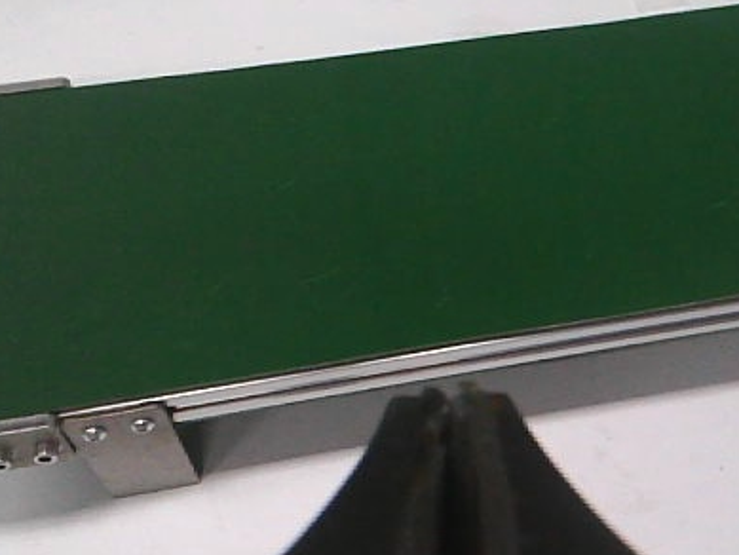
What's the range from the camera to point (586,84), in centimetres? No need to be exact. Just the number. 39
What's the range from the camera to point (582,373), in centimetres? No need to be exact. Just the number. 40
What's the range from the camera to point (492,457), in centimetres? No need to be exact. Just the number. 10
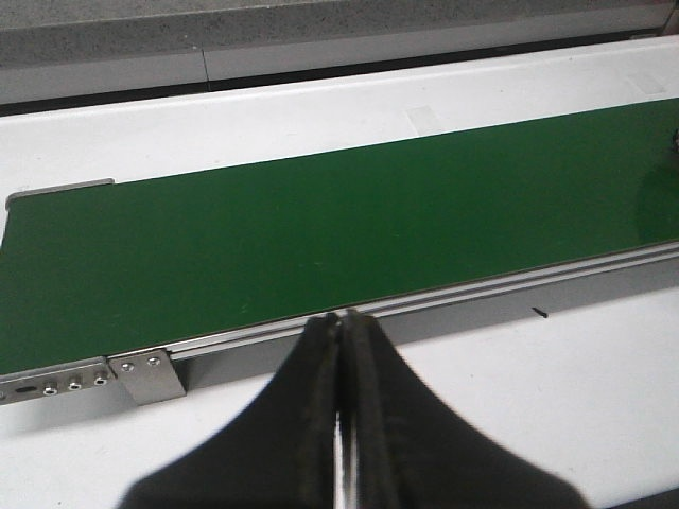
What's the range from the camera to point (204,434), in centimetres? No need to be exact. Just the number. 36
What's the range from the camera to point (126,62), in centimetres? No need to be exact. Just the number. 55
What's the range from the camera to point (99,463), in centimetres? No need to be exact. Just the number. 35
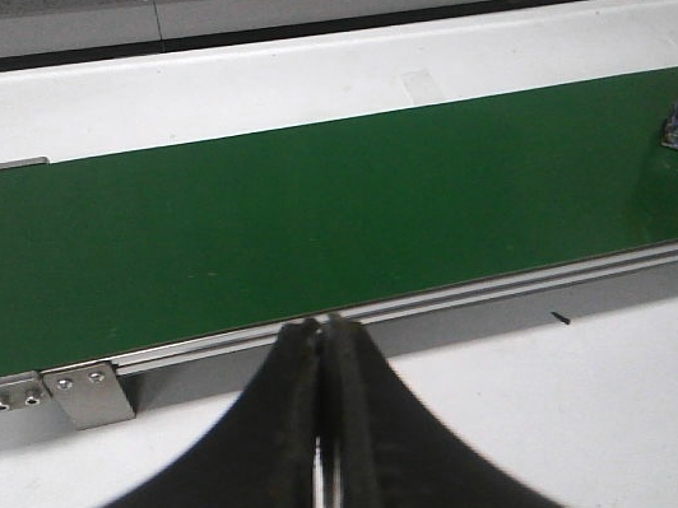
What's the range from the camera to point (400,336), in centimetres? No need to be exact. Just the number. 42
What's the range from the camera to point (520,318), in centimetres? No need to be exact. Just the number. 43
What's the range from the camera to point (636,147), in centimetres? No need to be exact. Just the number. 43
